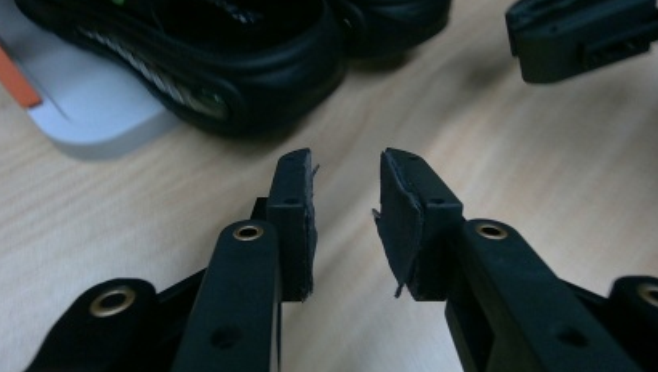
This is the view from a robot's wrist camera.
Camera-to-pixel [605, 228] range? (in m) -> About 0.156 m.
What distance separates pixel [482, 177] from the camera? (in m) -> Roughly 0.160 m.
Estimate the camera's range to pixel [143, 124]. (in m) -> Pixel [143, 124] sits about 0.138 m away.
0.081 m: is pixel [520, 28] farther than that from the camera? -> yep
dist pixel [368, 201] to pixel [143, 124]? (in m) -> Roughly 0.096 m.
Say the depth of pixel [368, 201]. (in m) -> Roughly 0.146 m from the viewpoint.
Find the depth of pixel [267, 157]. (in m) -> 0.149 m, roughly.
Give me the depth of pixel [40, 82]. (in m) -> 0.140 m or so.
